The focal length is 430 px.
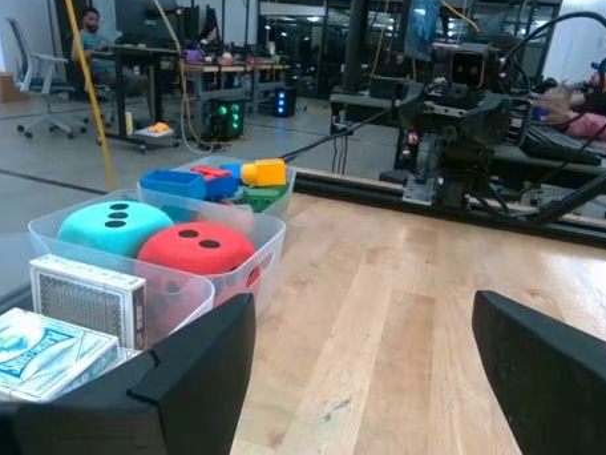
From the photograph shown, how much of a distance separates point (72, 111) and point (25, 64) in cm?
55.0

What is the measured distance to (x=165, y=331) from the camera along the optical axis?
35.2 centimetres

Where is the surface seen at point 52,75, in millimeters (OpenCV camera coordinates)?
(-2292, -1394, 4019)

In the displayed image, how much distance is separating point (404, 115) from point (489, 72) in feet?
0.430

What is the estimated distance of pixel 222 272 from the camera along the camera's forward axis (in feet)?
1.202

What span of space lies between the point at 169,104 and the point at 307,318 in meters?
3.712

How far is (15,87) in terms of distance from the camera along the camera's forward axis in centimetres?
449.6

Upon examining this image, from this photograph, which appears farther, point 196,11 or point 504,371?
point 196,11

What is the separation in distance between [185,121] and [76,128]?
1012 mm

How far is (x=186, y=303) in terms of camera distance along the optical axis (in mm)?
340

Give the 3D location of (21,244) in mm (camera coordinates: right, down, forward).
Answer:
(-268, 16, 418)

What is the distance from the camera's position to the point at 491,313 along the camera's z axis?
0.094m

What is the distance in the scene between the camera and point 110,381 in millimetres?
64

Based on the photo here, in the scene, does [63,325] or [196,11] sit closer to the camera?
[63,325]

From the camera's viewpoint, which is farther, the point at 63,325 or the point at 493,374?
the point at 63,325

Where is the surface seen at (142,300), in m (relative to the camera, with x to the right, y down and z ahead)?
(-0.124, 0.056, 0.337)

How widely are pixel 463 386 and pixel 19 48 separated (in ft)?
15.739

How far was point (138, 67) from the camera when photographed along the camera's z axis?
352.7 centimetres

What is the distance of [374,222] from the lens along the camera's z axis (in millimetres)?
701

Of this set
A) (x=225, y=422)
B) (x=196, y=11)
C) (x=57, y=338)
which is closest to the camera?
(x=225, y=422)

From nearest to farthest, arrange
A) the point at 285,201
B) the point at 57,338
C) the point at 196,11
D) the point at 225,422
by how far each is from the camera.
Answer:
the point at 225,422, the point at 57,338, the point at 285,201, the point at 196,11

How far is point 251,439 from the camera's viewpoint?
29.8cm

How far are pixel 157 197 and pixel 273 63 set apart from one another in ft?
12.654
